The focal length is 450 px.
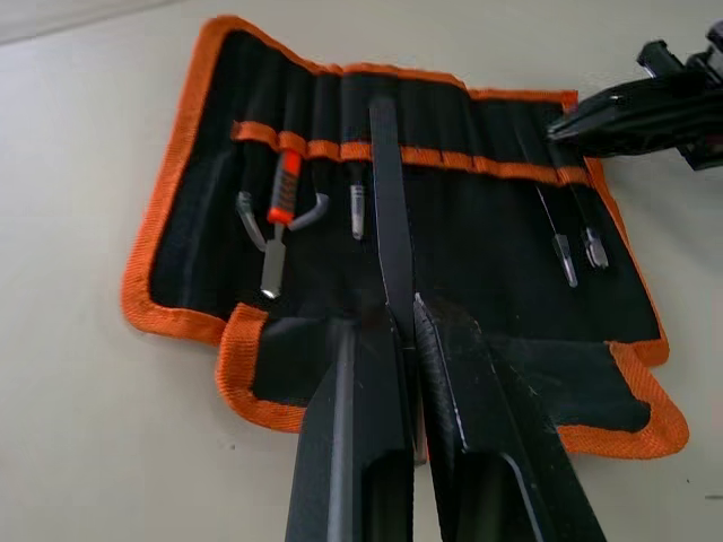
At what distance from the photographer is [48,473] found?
0.387 ft

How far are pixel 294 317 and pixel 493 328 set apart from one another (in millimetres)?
74

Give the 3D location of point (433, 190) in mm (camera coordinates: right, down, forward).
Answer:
(31, -34, 196)

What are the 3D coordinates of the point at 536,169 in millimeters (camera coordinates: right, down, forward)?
(83, -47, 211)

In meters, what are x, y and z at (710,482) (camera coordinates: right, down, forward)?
(0.121, 0.074, 0.151)

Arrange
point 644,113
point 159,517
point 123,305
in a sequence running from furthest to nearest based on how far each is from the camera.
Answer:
point 644,113
point 123,305
point 159,517

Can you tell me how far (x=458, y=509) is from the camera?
61 millimetres

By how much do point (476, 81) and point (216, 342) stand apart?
0.20 m

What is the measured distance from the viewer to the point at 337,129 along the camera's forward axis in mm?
201

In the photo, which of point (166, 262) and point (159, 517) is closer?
point (159, 517)

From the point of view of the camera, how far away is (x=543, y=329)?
0.17 metres

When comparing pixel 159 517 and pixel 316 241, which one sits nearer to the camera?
pixel 159 517

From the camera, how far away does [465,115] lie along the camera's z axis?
0.732ft

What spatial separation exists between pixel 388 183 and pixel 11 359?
12.4cm

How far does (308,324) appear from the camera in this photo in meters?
0.15

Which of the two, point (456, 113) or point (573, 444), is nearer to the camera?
point (573, 444)

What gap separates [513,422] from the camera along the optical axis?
0.06 meters

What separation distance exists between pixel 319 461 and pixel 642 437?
122 millimetres

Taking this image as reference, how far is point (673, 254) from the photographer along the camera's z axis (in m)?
0.21

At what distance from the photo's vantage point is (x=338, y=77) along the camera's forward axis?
0.723 feet

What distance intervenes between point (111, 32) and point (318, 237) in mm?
156

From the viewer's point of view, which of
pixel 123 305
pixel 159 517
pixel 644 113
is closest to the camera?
pixel 159 517

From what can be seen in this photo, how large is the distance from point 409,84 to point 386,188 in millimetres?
124
